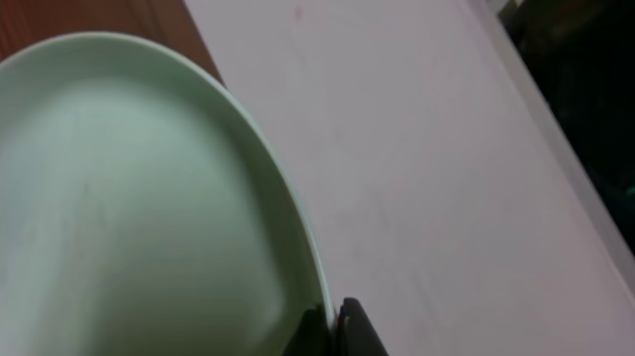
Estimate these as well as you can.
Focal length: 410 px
Prompt: how about the surface at (x=4, y=151), is it farther than 20 centimetres from the camera
(yes/no)
Response: no

Prompt: Between the surface at (x=483, y=306) and the pale mint green plate located at (x=112, y=235), which is at greater depth?
Response: the surface at (x=483, y=306)

Prompt: Give me the depth of the surface at (x=43, y=53). Round it. Say it as you would aloud.
Response: thirteen centimetres

Prompt: Please give distance of the pale mint green plate located at (x=112, y=235) from the surface at (x=43, y=53). Round it. Say it as you would aloud.
Response: six centimetres

Prompt: Between the surface at (x=139, y=34) and the surface at (x=483, y=306), what's the distance? Round it. Say it as you would aloud.
Response: fifty-seven centimetres

